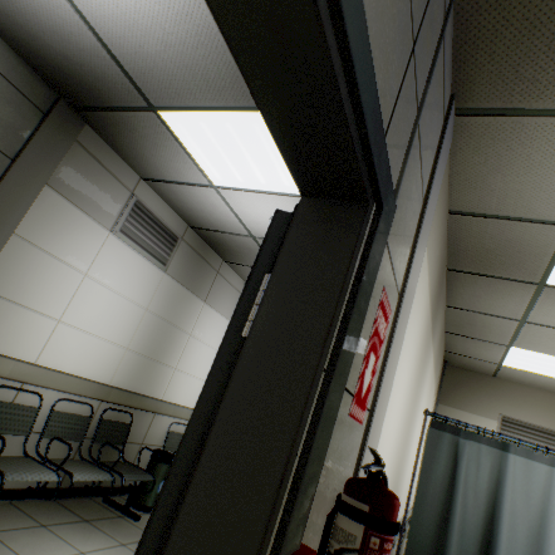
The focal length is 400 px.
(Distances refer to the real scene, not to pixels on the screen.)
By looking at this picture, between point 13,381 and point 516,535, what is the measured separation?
4.08 m

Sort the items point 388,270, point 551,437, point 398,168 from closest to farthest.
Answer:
point 398,168 < point 388,270 < point 551,437

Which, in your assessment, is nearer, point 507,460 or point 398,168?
point 398,168

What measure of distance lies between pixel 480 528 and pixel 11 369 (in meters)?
3.84

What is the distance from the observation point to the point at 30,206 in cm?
343

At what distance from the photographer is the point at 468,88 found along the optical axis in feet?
6.53

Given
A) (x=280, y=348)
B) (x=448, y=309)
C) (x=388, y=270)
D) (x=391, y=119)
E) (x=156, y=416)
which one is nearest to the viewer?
(x=280, y=348)

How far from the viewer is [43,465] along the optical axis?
3.58m

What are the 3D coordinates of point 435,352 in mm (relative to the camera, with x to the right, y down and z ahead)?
(1768, 827, 4471)

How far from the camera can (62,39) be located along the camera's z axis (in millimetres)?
2766

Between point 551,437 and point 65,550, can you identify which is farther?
point 551,437

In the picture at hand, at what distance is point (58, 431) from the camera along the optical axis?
407 centimetres

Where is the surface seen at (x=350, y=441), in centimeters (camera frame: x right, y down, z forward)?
(25, 54, 136)

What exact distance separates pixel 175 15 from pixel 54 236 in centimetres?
234

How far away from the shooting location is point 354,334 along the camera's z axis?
41.9 inches

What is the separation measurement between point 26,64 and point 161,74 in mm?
1328

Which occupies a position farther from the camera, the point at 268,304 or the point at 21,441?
the point at 21,441

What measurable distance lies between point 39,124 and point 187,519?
11.7 feet

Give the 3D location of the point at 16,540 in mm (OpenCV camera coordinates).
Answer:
(-1992, 2010, 3240)

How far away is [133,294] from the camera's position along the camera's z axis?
4686 millimetres

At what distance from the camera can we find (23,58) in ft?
10.3

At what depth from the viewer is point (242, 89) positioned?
259cm

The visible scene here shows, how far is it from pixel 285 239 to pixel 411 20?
2.33ft
